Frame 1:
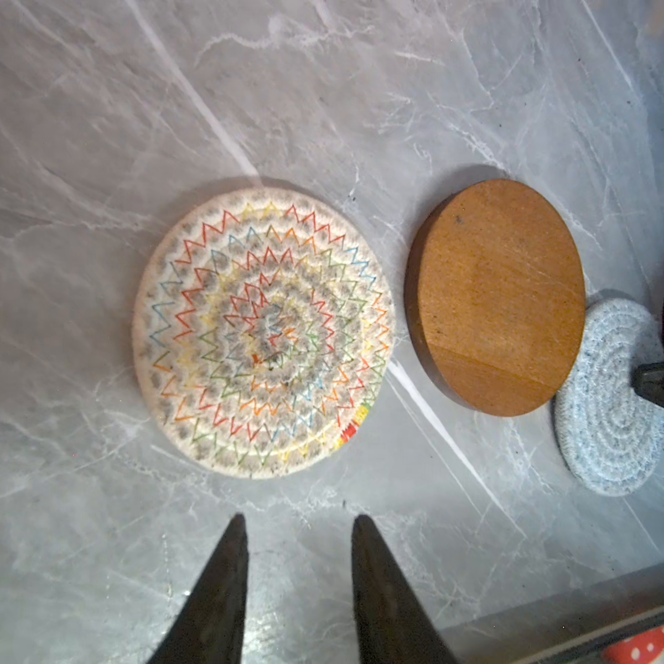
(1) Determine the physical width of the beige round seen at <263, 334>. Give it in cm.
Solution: Approximately 10.3 cm.
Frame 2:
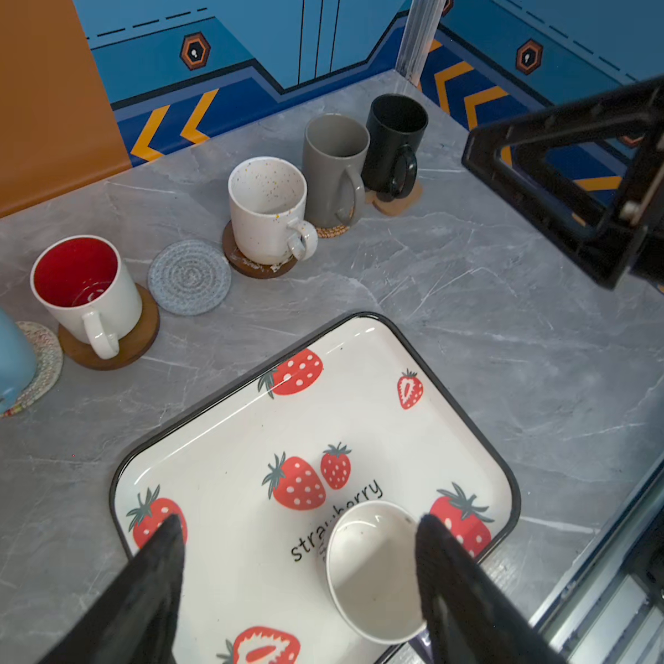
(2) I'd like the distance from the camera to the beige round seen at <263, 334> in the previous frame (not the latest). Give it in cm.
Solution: Maybe 14.4 cm.
